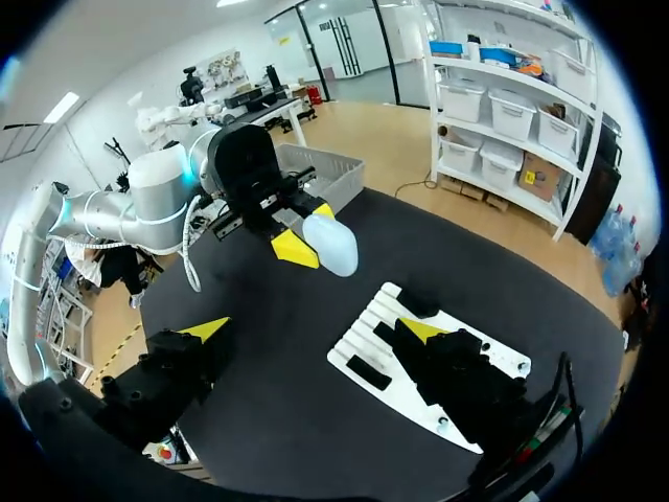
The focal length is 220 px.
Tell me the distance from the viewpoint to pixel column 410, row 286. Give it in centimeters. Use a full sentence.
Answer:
Pixel column 410, row 286 appears at a camera distance of 34.0 centimeters.
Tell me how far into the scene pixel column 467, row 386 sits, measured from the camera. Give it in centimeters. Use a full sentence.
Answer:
Pixel column 467, row 386 is at a depth of 4.5 centimeters.
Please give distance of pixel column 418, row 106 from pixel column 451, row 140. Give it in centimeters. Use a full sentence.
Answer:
The vector from pixel column 418, row 106 to pixel column 451, row 140 has a length of 214.5 centimeters.
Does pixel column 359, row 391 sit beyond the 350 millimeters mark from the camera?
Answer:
No
